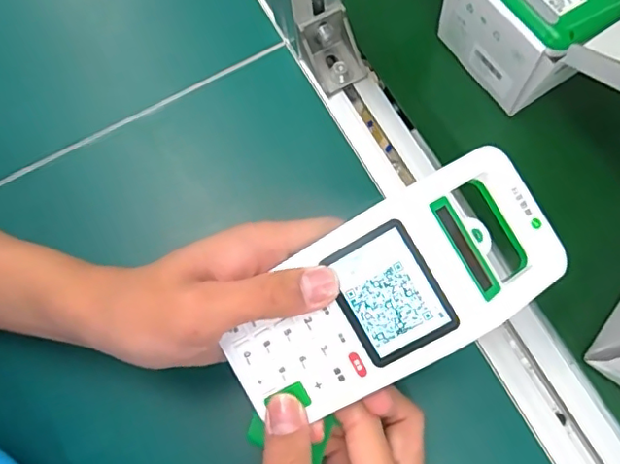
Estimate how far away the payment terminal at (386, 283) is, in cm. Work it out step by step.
Opposite edges: (237, 378), (540, 207)
Actual size ≈ 16.5 cm
Size in the image = √((540 - 237)² + (378 - 207)²) = 348 px
Focal length ≈ 570 px
Distance = focal length × actual size / size in the image = 570 × 16.5 / 348 = 27.0 cm
